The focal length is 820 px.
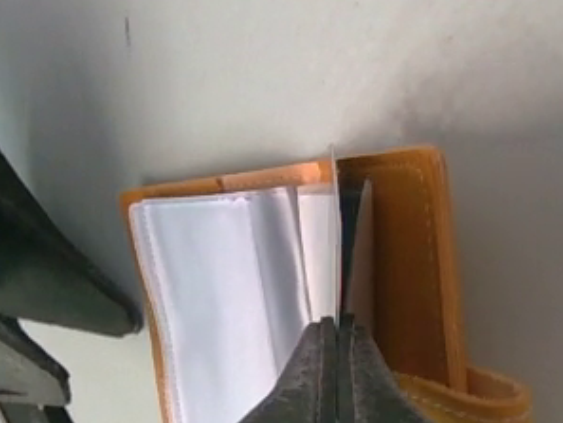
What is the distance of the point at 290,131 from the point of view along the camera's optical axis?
215 mm

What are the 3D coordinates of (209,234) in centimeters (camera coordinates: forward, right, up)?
(21.5, -1.8, -0.6)

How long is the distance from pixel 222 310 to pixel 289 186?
1.66 inches

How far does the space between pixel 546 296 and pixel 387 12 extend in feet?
0.236

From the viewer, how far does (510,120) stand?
16.3 cm

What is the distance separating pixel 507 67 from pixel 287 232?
0.064 metres

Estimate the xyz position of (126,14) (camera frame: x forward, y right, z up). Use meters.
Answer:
(0.266, -0.048, 0.062)

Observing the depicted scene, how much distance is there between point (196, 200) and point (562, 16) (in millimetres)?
109

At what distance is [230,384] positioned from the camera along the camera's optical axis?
0.740 feet

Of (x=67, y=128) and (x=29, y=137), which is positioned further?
(x=29, y=137)

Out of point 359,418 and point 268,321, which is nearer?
point 359,418

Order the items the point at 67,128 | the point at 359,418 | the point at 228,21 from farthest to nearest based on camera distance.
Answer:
the point at 67,128, the point at 228,21, the point at 359,418

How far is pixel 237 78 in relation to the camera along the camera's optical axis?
0.229m

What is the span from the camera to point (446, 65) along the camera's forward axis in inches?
6.83

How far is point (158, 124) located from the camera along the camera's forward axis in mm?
262

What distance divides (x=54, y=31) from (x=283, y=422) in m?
0.241

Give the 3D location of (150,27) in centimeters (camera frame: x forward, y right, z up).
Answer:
(25.7, -3.9, 5.6)

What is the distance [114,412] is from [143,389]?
2.9cm

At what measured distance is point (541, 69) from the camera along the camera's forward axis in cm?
15.7

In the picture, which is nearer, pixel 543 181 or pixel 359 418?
pixel 359 418

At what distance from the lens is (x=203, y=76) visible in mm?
240

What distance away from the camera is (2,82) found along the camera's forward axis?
34.6cm

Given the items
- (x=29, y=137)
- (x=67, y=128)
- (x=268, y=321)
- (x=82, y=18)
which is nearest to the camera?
(x=268, y=321)
